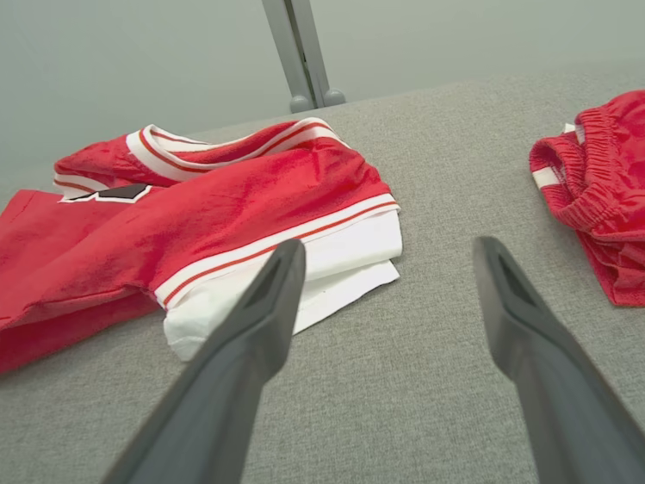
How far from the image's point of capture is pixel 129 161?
0.31 metres

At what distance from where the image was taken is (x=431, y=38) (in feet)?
2.45

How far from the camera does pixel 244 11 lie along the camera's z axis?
73.6 centimetres

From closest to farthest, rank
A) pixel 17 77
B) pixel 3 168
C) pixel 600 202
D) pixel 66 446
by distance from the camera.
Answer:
pixel 600 202, pixel 66 446, pixel 17 77, pixel 3 168

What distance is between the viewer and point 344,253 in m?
0.26

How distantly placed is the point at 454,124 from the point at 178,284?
0.27 m

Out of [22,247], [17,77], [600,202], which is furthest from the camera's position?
[17,77]

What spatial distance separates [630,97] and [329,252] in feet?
0.78

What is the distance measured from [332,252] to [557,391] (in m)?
0.20

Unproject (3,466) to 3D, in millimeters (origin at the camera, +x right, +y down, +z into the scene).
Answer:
(-169, 119, 244)

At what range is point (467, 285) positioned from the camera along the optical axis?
24.7cm

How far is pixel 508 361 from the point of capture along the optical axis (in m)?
0.08

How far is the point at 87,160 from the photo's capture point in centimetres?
30.9

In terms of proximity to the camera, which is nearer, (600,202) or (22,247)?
(600,202)

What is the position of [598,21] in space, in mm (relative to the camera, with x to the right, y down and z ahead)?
(507, -407, 697)

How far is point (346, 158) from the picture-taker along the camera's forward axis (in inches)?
12.11

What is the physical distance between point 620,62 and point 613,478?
539mm

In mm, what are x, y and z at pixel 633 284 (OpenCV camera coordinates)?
(165, 23, 209)

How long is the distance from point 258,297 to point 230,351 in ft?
0.05

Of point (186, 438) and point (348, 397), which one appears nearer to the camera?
point (186, 438)

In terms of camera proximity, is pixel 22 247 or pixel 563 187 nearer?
pixel 563 187

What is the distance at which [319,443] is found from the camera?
0.690ft

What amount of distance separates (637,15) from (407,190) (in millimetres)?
732
